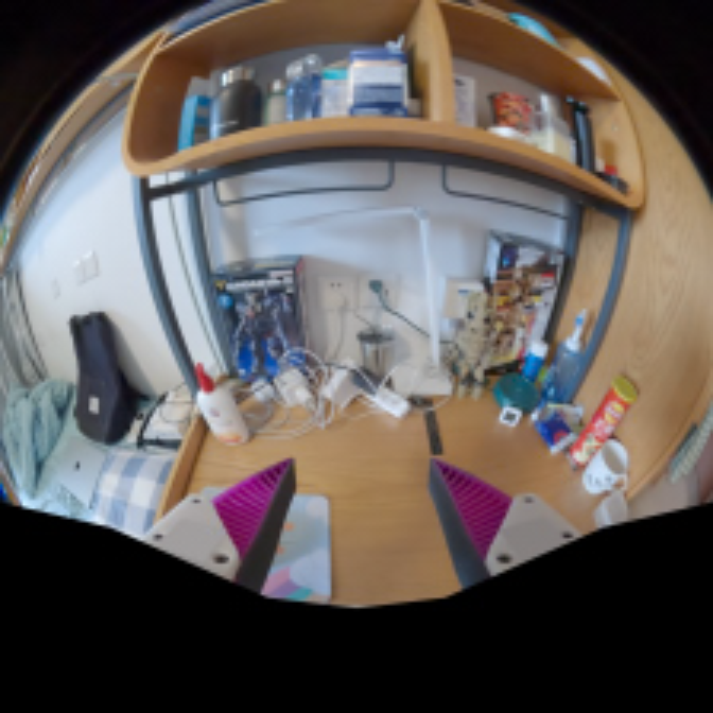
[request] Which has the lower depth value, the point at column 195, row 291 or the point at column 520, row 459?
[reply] the point at column 520, row 459
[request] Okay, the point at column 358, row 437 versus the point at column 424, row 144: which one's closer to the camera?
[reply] the point at column 424, row 144
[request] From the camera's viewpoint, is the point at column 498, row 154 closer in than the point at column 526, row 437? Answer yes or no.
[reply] yes
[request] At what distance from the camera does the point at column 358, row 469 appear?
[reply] about 49.5 cm
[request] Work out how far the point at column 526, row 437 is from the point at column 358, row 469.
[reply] about 37.9 cm
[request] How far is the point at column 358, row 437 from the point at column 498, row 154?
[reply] about 55.7 cm
